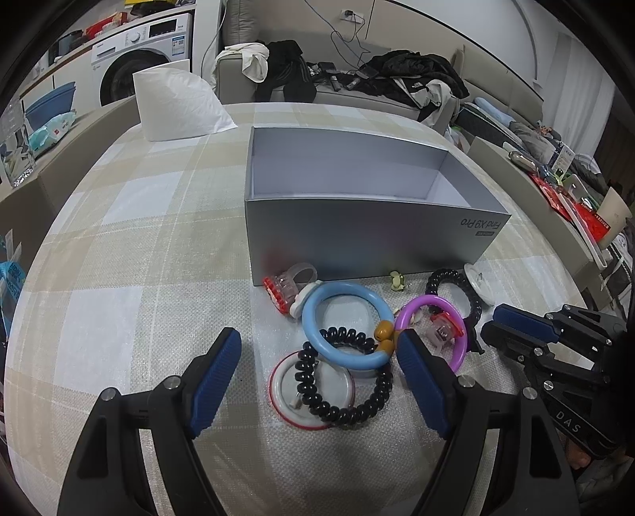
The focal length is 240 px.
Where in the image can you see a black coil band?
(345, 416)

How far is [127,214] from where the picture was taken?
0.554 ft

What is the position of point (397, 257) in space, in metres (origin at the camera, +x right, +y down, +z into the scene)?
(0.051, -0.008, 0.151)

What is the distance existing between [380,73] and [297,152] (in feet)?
4.647

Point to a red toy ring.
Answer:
[281,287]

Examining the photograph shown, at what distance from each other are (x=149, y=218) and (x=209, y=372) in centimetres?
16.0

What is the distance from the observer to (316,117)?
14.52 inches

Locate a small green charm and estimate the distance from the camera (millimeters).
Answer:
(397, 280), 157 millimeters

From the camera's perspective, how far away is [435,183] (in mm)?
217

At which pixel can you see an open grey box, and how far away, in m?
(357, 237), 0.131 m

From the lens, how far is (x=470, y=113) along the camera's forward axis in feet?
4.674

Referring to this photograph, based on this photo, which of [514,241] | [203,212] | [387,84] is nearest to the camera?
[203,212]

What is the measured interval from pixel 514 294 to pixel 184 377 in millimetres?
258

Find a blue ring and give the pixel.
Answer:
(307, 322)

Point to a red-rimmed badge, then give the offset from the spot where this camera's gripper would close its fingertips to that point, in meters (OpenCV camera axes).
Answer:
[281, 397], offset (-0.017, 0.026, -0.025)

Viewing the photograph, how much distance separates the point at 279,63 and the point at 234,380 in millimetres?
1344

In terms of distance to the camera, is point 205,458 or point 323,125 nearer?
point 205,458

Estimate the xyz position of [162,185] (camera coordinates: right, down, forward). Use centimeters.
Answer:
(-15.5, -8.5, 19.8)

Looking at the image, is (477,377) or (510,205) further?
(510,205)

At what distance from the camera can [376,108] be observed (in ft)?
3.409

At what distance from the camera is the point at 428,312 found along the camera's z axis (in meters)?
0.144

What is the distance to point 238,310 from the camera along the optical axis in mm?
134

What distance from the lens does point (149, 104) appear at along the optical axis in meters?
0.219
